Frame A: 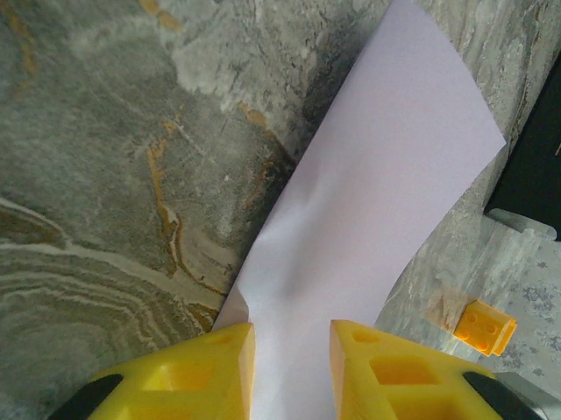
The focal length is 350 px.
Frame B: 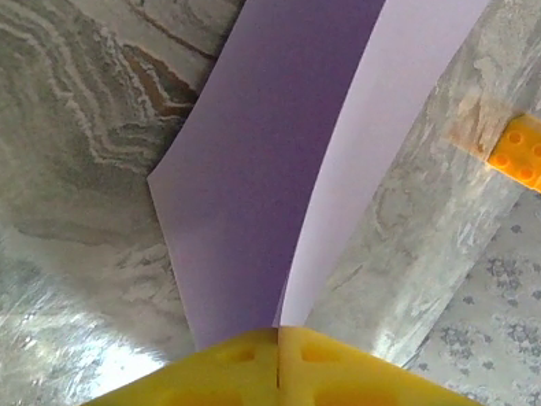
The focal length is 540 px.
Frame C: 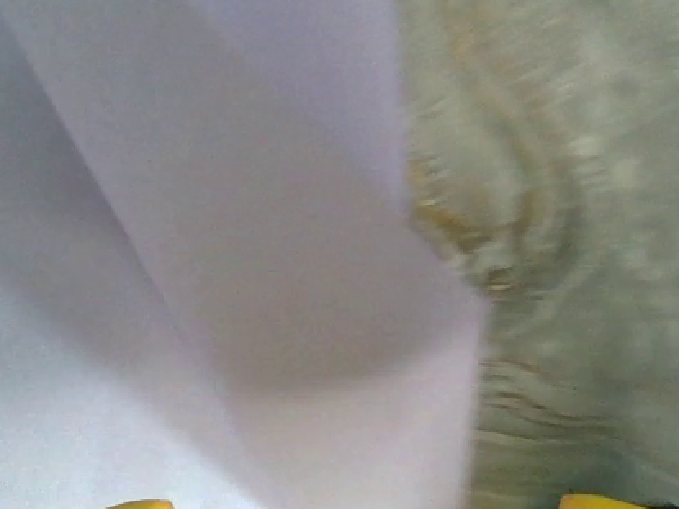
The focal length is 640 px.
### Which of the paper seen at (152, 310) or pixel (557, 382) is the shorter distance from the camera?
The paper seen at (152, 310).

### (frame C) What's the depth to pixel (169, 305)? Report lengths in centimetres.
12 cm.

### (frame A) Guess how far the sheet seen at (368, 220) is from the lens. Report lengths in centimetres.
11 cm.

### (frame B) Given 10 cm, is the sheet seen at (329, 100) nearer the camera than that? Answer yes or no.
Yes.

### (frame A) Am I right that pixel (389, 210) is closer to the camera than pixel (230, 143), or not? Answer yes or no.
No.

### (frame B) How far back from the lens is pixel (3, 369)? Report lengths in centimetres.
10 cm.

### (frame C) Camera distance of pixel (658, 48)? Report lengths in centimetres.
14 cm.

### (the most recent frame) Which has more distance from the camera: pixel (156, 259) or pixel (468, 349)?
Pixel (468, 349).

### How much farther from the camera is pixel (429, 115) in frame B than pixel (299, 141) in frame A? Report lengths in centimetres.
12 cm.

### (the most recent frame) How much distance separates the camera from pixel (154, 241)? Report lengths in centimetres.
11 cm.

